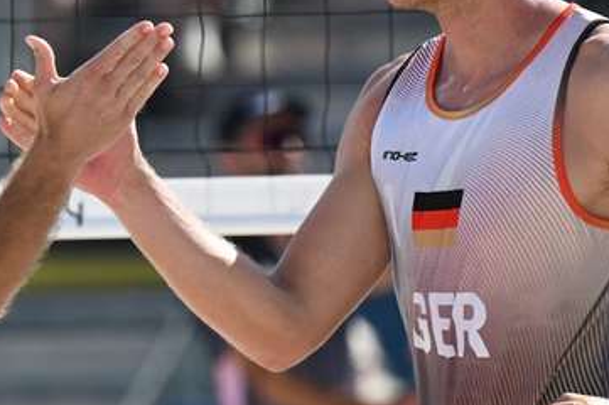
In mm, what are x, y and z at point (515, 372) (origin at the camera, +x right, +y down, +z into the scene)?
(360, 290, 8593)

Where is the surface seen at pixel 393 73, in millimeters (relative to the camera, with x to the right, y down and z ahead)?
(168, -242, 9428)

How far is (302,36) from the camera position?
2506 cm

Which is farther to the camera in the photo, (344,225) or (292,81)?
(292,81)

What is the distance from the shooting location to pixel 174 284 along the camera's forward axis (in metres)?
9.43

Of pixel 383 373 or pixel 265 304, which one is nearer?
pixel 265 304

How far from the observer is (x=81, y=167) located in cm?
845

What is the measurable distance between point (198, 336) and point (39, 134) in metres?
12.9

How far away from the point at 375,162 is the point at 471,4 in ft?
1.20

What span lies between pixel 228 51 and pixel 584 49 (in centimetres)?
1558

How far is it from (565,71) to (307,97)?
50.0 feet

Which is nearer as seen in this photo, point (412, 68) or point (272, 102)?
point (412, 68)

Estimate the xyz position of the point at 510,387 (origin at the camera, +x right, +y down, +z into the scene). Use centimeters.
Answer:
(35, 32, 859)

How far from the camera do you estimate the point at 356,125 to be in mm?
9362

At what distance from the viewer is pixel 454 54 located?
9.13 metres

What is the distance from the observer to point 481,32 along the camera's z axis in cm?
898

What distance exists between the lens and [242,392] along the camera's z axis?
53.9ft

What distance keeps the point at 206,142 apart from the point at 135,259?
82 centimetres

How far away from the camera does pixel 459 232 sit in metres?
8.71

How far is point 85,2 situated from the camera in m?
23.7

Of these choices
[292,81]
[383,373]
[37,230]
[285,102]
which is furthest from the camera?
[292,81]

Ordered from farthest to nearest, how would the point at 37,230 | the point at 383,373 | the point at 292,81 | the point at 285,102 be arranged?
the point at 292,81 > the point at 383,373 > the point at 285,102 > the point at 37,230

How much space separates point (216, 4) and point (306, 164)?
6.45 m
